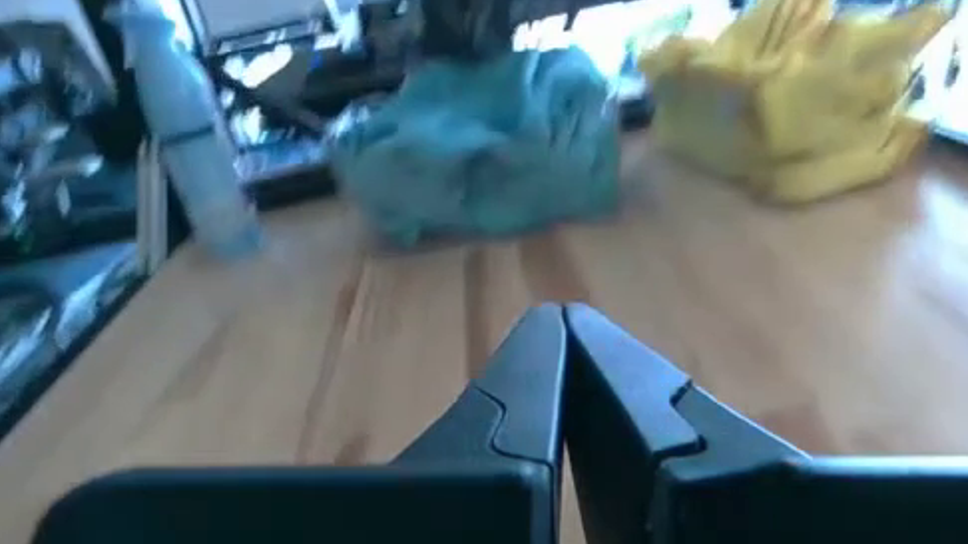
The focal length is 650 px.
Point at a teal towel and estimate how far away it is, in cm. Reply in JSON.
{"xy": [483, 152], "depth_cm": 52.0}
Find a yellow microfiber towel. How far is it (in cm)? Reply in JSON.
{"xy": [779, 98], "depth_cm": 47.3}
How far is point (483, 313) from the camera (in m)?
0.45
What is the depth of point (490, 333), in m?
0.42
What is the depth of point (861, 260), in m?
0.41
